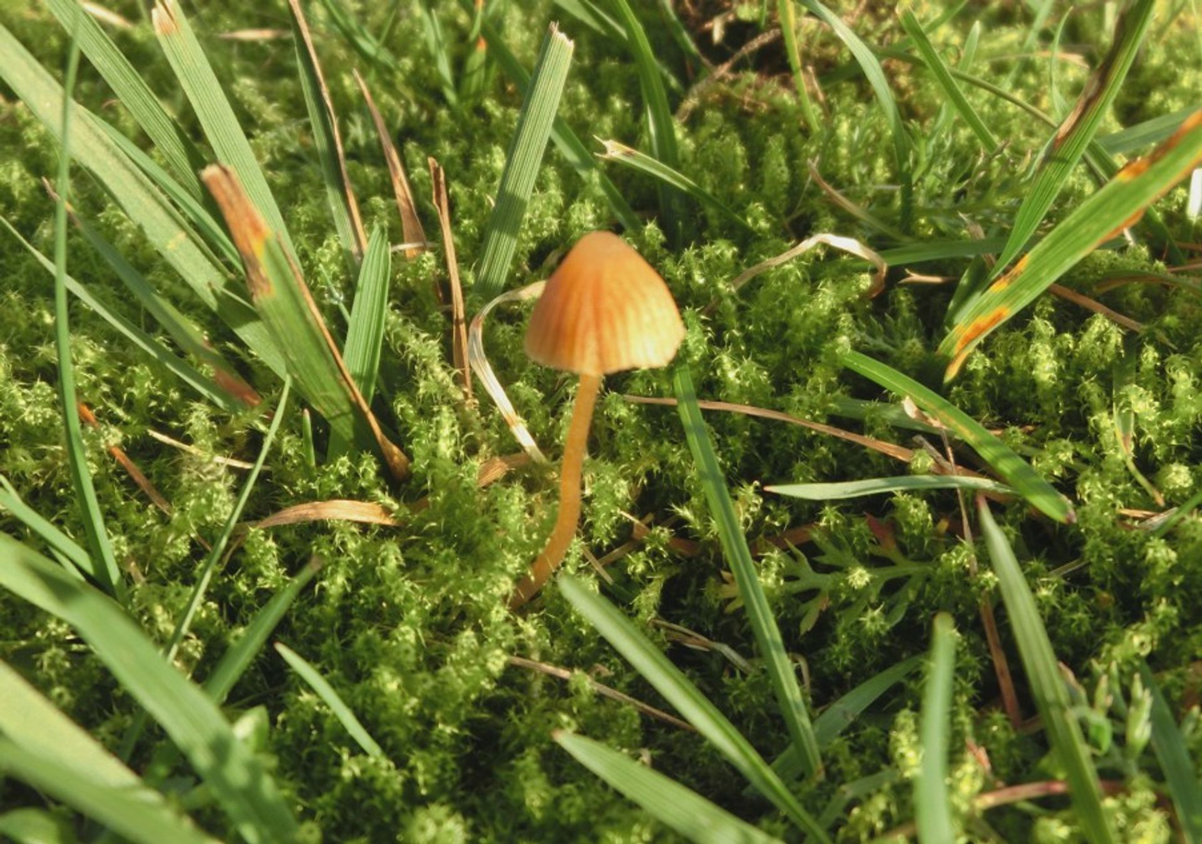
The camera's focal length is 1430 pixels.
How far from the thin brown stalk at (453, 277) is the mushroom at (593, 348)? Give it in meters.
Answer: approx. 0.044 m
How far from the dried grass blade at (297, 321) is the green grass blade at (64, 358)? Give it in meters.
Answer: approx. 0.023 m
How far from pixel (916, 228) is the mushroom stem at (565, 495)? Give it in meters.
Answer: approx. 0.065 m
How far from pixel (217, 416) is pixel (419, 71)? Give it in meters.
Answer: approx. 0.070 m
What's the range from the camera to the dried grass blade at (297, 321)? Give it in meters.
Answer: approx. 0.148 m
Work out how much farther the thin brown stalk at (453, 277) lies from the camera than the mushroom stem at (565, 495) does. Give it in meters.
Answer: approx. 0.024 m
